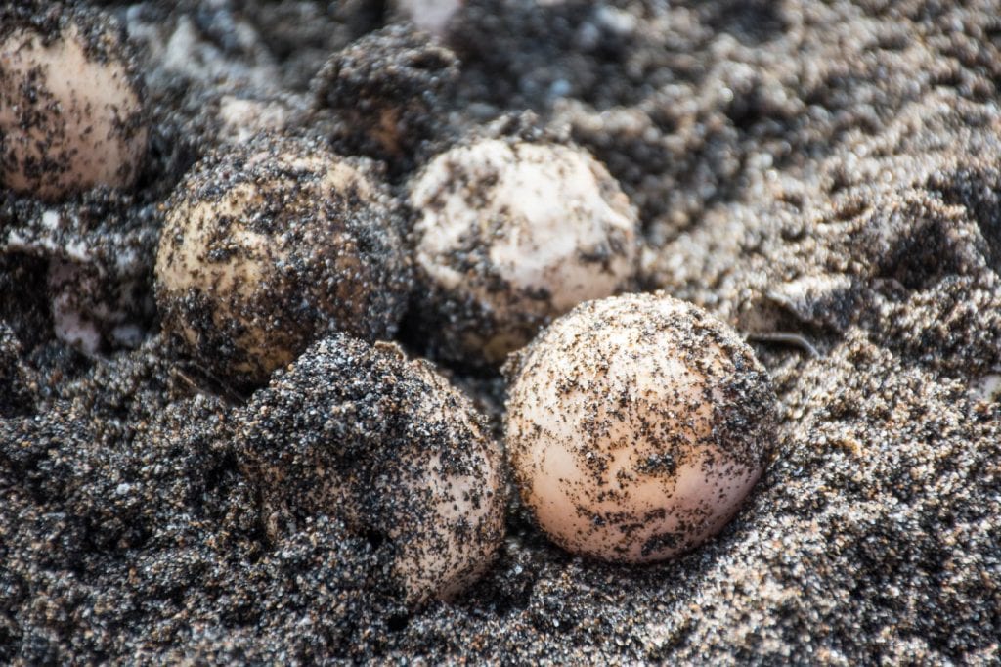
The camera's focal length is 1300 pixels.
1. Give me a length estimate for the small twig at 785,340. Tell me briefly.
around 1.2cm
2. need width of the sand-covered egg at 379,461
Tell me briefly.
Something like 4.0cm.
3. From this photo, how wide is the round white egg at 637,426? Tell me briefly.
I'd say 3.9cm.
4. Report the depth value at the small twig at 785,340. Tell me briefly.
It's about 21.6cm away.
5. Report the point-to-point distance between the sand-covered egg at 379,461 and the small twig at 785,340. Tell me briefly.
I'd say 7.4cm.
